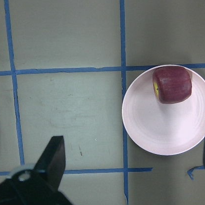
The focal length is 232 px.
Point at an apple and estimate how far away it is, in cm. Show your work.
Pixel: (172, 84)
Opposite edges: (172, 66), (172, 103)
Span in the image = 103 - 66 = 37 px
True span: about 7.3 cm
Distance = focal length * true span / span in the image = 232 * 7.3 / 37 = 45.8 cm
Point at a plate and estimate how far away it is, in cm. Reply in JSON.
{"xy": [167, 126], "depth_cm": 52.3}
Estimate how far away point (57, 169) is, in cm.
12.8
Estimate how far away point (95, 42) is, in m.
0.496
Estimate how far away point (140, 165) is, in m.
0.543
